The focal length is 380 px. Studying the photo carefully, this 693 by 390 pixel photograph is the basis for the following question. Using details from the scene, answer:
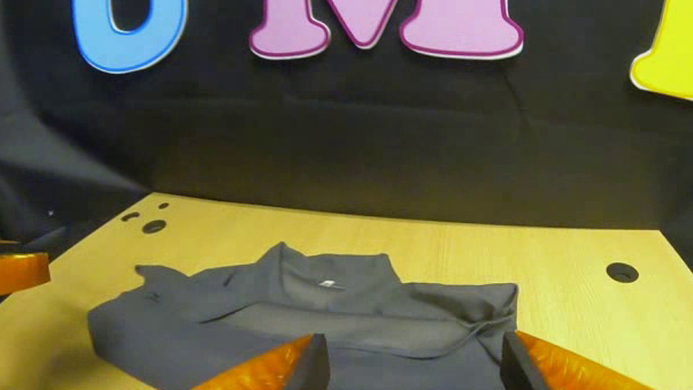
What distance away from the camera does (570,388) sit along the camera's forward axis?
0.284 feet

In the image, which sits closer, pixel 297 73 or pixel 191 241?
pixel 297 73

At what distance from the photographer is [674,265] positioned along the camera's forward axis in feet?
1.27

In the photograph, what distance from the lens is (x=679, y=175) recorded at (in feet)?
1.34

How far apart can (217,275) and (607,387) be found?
515mm

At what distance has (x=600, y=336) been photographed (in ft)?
1.05

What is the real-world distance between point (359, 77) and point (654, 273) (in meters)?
0.53

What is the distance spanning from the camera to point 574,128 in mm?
422

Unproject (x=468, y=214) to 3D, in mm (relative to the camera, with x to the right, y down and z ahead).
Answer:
(196, 37, 574)

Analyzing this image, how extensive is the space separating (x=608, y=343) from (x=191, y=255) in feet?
2.00

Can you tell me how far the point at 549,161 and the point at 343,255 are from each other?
339 millimetres

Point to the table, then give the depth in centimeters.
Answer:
[643, 335], 29.7 centimeters

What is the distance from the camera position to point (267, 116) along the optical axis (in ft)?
1.77

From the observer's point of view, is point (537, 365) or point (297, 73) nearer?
point (537, 365)

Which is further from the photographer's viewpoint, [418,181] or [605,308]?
[418,181]

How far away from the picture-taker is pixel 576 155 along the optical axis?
0.45 metres

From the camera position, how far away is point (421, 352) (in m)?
0.35

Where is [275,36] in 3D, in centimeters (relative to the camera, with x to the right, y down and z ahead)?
(-10.2, -23.6, 44.6)
